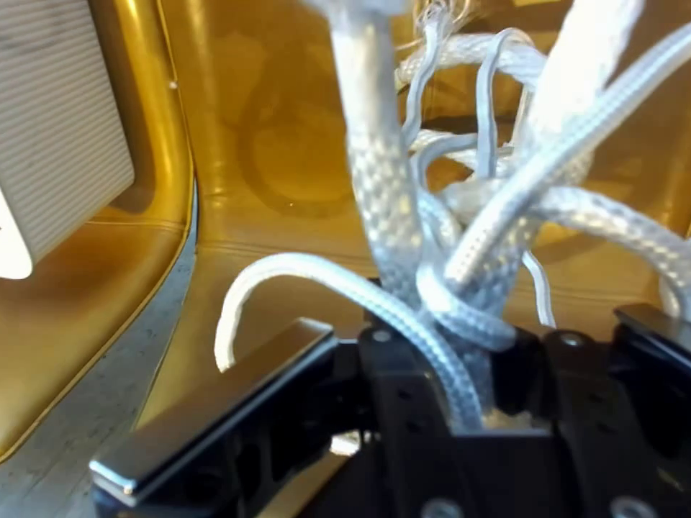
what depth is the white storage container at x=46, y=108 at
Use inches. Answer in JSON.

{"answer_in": 15.7}

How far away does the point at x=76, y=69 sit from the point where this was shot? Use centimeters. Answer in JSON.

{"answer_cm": 42.8}

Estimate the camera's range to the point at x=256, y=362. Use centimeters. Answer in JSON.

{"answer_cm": 11.3}

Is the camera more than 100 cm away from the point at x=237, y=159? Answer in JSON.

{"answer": false}

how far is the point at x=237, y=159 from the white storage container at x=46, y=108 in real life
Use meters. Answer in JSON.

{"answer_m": 0.160}

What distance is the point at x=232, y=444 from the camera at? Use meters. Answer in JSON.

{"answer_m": 0.094}

